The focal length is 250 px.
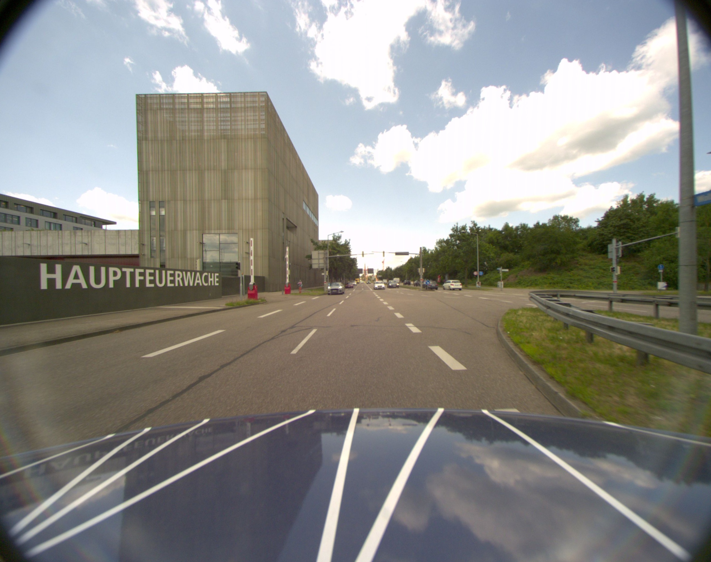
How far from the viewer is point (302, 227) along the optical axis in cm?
5258

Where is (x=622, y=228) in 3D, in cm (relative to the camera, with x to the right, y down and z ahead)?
(4582, -959, 4303)

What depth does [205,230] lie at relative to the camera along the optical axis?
111ft

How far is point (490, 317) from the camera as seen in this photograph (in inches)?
424

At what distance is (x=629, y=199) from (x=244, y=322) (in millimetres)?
74666

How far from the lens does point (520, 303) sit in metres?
16.8

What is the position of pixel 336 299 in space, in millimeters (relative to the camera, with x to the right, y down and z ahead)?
(-1896, 1425, 22999)

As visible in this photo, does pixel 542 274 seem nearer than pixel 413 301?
No

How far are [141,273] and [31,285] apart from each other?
4.74 meters

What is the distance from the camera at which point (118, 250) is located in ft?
113

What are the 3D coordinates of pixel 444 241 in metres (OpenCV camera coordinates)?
(16.93, -8.26, 48.36)

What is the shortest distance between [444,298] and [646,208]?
5818 cm

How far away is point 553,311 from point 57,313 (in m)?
17.4

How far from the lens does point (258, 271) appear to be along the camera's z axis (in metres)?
33.8

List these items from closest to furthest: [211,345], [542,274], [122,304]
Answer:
[211,345] → [122,304] → [542,274]

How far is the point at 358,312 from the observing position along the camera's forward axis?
13349mm

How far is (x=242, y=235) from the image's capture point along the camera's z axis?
33.8 metres

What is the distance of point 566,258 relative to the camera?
1598 inches

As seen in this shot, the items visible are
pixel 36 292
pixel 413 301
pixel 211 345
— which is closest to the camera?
pixel 211 345

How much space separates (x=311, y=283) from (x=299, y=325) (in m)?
51.7

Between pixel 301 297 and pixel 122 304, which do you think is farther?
pixel 301 297

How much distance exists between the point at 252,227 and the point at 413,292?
2296 cm

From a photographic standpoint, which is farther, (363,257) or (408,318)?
(363,257)
